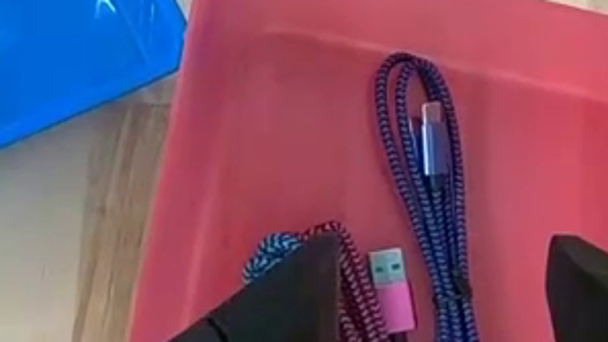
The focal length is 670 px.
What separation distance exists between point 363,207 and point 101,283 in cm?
9.1

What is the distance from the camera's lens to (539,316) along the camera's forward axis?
242mm

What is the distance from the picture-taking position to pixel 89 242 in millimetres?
231

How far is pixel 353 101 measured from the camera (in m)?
0.24

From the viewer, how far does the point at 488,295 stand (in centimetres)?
24.1

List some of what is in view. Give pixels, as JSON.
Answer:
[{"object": "pink-and-teal cable", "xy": [349, 336]}, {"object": "purple braided cable", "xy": [430, 216]}]

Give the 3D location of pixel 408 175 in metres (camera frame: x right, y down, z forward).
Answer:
(0.037, 0.001, 0.230)

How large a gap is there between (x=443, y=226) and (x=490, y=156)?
0.03 m

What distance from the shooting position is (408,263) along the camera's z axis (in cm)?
23.7

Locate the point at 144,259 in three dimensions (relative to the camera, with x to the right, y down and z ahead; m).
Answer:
(-0.049, 0.027, 0.217)

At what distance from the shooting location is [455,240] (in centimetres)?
22.9

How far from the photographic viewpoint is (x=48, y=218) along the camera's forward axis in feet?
0.76

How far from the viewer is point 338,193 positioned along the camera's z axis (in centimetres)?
23.6

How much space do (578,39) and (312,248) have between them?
0.17m

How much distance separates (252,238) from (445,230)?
67 mm
